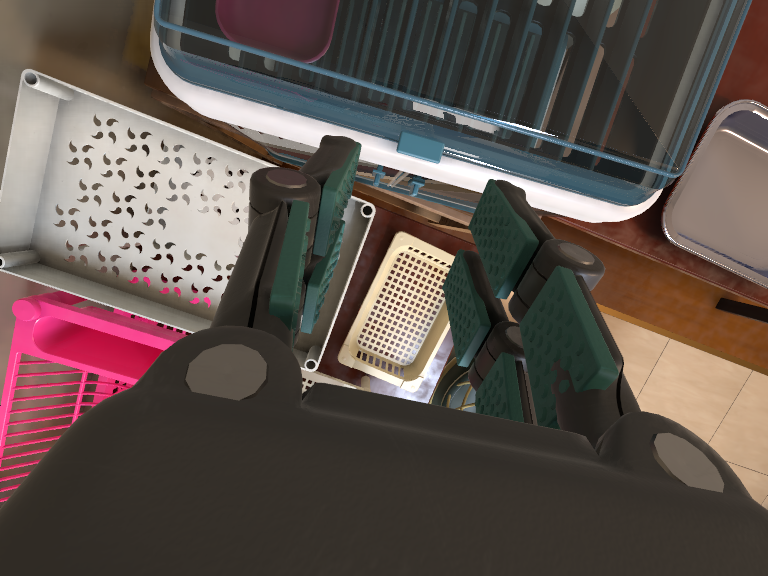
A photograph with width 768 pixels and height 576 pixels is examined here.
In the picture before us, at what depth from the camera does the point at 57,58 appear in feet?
1.321

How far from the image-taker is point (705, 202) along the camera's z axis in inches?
27.07

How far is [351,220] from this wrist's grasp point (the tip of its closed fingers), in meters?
0.291

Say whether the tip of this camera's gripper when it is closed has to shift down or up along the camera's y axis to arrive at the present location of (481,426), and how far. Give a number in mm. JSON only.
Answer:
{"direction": "down", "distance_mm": 33}

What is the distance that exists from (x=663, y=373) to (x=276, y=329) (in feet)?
5.984

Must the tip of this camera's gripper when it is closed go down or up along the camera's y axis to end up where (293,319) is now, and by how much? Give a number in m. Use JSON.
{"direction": "down", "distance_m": 0.020}

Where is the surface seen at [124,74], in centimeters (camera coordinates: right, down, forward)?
(-36.0, -29.6, 50.4)

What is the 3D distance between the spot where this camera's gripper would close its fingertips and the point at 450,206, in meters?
0.450

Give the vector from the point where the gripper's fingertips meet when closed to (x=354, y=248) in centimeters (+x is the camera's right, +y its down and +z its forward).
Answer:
(-4.2, -3.0, 28.8)

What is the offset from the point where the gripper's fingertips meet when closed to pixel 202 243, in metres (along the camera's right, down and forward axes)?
(-0.211, -0.035, 0.278)

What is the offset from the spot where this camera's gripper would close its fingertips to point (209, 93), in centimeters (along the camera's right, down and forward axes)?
(-12.8, -11.8, 12.1)

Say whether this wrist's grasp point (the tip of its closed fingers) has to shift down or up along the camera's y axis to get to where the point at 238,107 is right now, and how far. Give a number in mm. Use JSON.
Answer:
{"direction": "up", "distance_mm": 110}

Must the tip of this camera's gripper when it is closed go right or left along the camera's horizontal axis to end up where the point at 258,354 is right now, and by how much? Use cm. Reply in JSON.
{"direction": "left", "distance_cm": 2.2}

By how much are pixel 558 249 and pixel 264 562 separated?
8.8 cm

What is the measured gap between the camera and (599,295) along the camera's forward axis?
1.363 m

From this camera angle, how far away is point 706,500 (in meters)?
0.040

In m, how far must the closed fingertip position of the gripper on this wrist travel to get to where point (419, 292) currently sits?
0.570

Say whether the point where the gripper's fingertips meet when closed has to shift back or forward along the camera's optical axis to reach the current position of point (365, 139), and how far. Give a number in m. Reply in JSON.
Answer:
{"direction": "forward", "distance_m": 0.132}

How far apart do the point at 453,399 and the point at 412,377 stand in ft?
1.796

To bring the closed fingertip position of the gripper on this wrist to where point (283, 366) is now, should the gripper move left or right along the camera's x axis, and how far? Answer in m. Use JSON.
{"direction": "left", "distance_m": 0.020}
